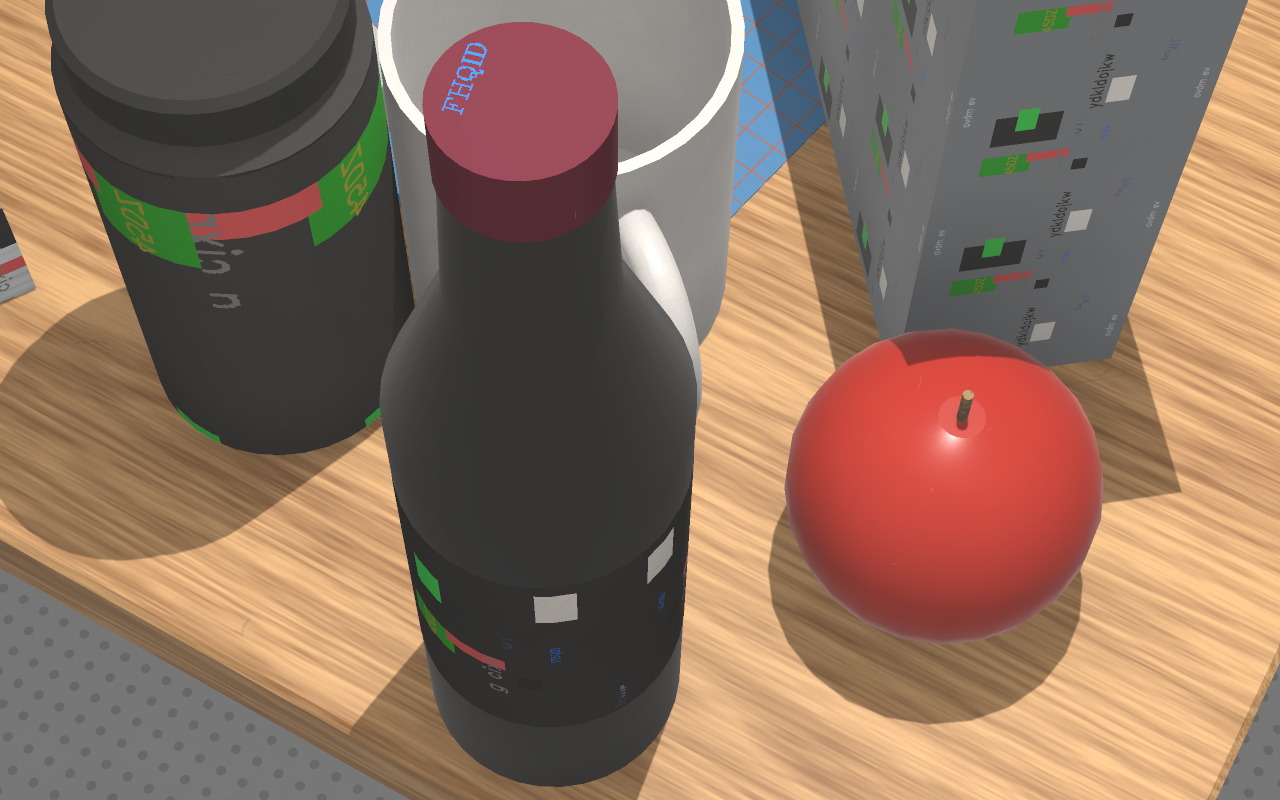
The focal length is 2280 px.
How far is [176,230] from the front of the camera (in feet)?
1.587

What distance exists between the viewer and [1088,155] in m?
0.506

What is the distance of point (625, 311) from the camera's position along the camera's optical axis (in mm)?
397

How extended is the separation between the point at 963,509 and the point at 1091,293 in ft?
0.285

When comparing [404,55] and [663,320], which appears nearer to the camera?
[663,320]

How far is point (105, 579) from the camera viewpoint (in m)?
0.562

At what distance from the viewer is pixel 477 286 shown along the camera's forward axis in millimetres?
373

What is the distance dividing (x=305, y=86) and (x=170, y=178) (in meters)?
0.034

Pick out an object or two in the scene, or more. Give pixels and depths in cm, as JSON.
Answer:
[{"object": "bottle", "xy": [540, 424], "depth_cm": 39.8}]

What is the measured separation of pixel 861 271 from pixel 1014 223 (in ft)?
0.280

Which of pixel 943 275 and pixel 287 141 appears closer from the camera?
pixel 287 141

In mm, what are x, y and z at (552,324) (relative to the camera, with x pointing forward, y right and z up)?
(379, -15, 13)

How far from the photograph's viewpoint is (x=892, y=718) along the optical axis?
1.794 feet

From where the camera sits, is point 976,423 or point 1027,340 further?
point 1027,340

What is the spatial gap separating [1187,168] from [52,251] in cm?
30.7

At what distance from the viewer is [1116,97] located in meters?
0.488

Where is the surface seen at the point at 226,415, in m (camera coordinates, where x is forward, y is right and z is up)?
(0.557, -0.101, -0.004)

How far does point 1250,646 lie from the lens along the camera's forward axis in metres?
0.556
